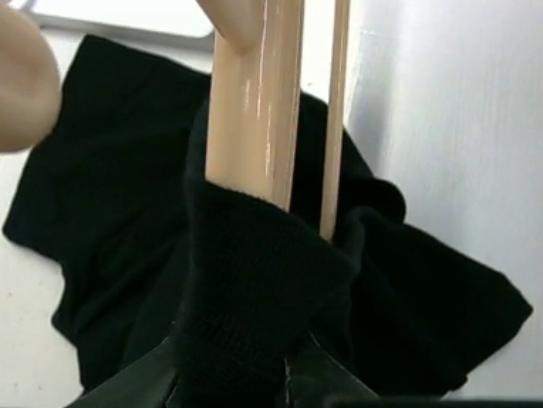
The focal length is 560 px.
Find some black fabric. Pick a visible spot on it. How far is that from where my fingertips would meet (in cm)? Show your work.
Where the fingertips would meet: at (242, 316), depth ≈ 14.9 cm
Black fabric: at (391, 300), depth ≈ 34.7 cm
Ahead = object depth - fingertip depth = 34.7 - 14.9 = 19.8 cm
Right of the fingertips ≈ 8.6 cm
Down from the fingertips ≈ 1.2 cm
Total distance = √(ahead² + right² + down²) = √(19.8² + 8.6² + 1.2²) = 21.6 cm
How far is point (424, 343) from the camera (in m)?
0.34
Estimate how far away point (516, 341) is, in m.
0.35
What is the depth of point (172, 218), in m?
0.39
